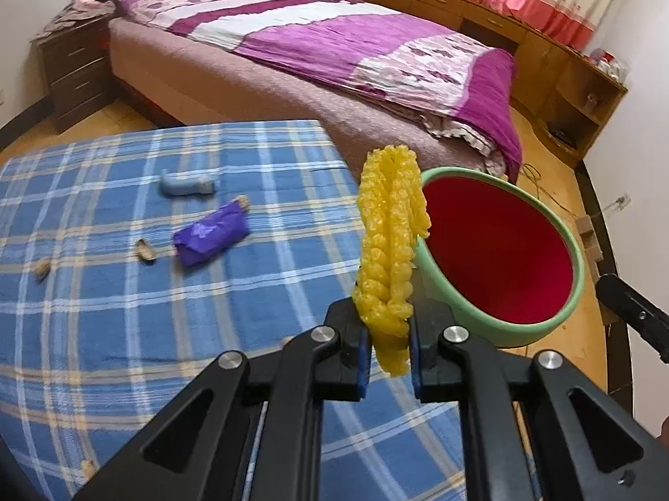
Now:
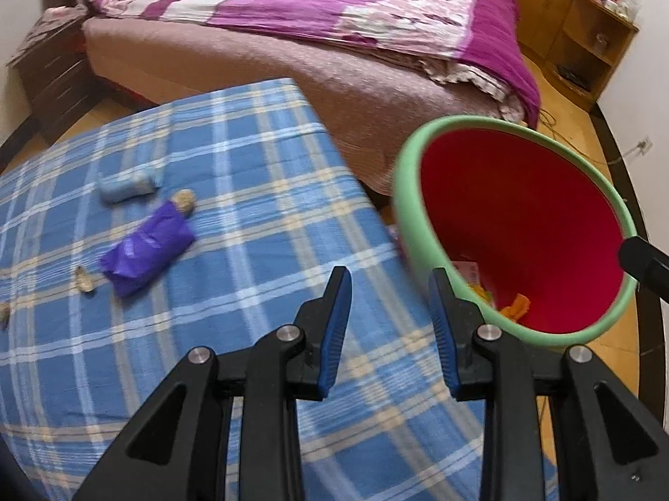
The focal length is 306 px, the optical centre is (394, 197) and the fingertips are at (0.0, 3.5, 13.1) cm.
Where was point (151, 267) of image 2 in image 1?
[216, 246]
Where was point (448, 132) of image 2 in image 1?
[440, 178]
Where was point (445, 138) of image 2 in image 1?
[437, 183]
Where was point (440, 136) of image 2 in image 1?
[433, 181]
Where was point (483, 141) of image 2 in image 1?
[469, 189]
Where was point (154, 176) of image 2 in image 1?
[215, 181]
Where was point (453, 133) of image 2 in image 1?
[444, 179]
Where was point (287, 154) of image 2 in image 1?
[319, 181]
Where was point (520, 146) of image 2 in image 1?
[500, 196]
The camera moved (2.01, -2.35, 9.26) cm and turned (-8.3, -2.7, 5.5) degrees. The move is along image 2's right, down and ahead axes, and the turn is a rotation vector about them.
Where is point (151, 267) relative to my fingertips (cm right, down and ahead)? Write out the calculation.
Match in image 1: (216, 246)
Lens distortion: too large to triangulate
Depth ≈ 15.2 cm
Right of the camera ≈ -16.2 cm
Down from the camera ≈ 4.6 cm
From the fingertips = (right, down, depth) − fingertips = (-16.2, 4.6, 15.2) − (0.0, 3.5, 13.1) = (-16.2, 1.1, 2.1) cm
Would closing now pinch that exact spot? no
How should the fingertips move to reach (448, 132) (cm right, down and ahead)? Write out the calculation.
Match in image 1: (440, 178)
Lens distortion: small
Without the rotation = (440, 178) rotated by (8.3, 2.7, -5.5) degrees = (452, 127)
Shift in y = 127 − 132 = -5 px, too small to triangulate
Depth ≈ 28.3 cm
Right of the camera ≈ 5.2 cm
Down from the camera ≈ -6.2 cm
From the fingertips = (right, down, depth) − fingertips = (5.2, -6.2, 28.3) − (0.0, 3.5, 13.1) = (5.2, -9.7, 15.2) cm
Would closing now pinch that exact spot? no
